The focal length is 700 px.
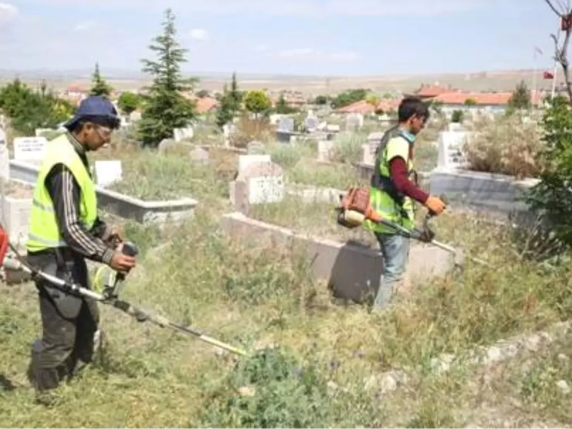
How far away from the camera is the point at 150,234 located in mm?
8296

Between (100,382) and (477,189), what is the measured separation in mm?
6294

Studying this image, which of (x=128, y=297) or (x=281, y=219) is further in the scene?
(x=281, y=219)

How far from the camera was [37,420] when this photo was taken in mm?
3664

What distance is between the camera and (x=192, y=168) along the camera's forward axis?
12.7 metres

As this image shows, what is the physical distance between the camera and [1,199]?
26.7 feet

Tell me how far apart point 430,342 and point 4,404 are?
2.52 metres

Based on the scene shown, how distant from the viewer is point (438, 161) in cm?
1040

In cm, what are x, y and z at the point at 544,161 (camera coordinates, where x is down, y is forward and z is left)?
(-63, 831, -305)

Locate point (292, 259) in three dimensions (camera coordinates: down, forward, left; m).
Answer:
(0.41, 6.35, -0.06)

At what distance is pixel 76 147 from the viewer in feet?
12.2

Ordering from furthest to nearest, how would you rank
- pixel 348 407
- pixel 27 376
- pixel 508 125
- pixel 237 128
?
1. pixel 237 128
2. pixel 508 125
3. pixel 27 376
4. pixel 348 407

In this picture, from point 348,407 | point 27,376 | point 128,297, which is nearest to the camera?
point 348,407

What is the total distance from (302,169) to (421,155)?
12.4 feet

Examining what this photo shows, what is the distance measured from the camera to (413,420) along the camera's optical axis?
349cm

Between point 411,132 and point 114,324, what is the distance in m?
2.64

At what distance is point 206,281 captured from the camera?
6.25m

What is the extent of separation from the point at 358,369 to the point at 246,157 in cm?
811

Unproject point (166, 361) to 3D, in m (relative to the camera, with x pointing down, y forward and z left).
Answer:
(0.94, 4.46, 0.77)

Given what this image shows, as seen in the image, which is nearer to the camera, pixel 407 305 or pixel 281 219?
pixel 407 305

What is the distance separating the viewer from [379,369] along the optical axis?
4.27m

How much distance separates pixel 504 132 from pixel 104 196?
5665 millimetres

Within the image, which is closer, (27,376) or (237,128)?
(27,376)
